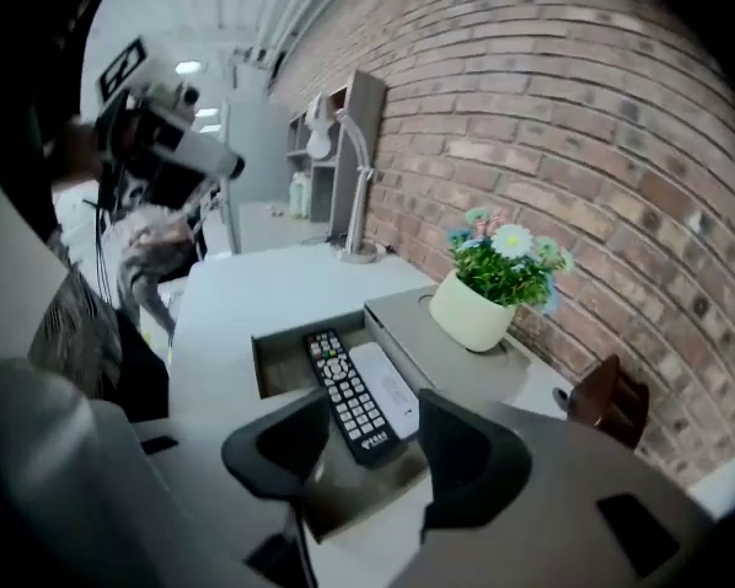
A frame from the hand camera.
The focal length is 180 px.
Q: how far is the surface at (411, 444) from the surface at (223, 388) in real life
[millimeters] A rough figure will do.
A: 249 millimeters
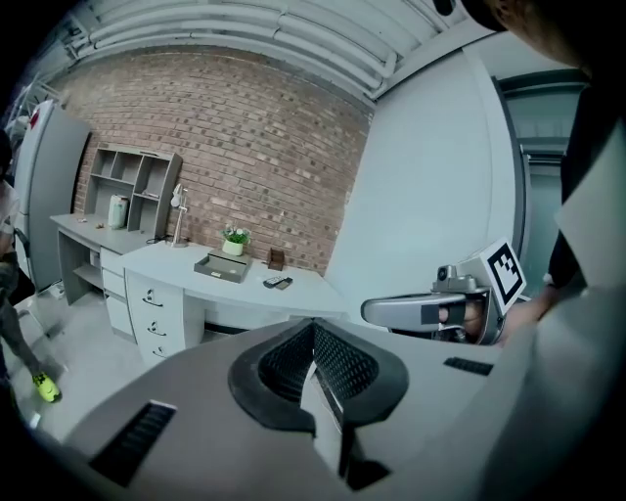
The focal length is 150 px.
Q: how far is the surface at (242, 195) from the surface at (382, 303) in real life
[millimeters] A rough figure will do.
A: 1133 millimeters
